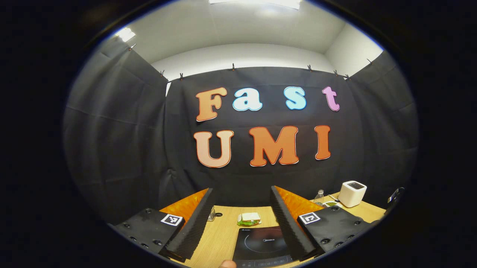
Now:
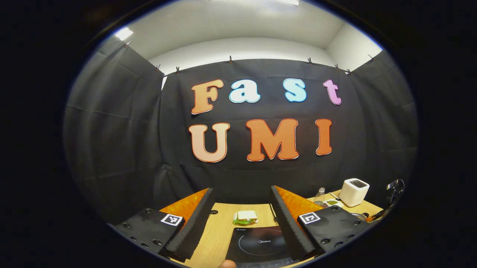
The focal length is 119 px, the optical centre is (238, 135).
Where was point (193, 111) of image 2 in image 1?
[197, 119]
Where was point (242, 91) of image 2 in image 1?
[245, 99]
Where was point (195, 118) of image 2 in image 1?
[200, 125]
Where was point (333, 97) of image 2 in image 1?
[331, 104]
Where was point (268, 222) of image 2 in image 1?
[270, 223]
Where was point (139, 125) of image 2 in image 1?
[145, 131]
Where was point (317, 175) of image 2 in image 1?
[316, 179]
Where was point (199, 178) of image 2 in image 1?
[203, 182]
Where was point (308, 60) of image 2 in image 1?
[308, 67]
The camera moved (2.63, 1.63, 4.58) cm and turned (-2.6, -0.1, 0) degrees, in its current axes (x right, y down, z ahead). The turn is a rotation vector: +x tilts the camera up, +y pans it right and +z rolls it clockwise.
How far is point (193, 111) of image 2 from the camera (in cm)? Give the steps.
In image 1: (197, 119)
Lens distortion: small
With the camera's turn undone = (197, 119) rotated by (2.6, 0.1, 0) degrees = (197, 113)
Disparity in x = 197 - 193 = 4 px, too small to triangulate
Depth by eye ≈ 91.4 cm
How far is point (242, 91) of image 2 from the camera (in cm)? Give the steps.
In image 1: (245, 99)
Lens distortion: too large to triangulate
Depth by eye ≈ 87.6 cm
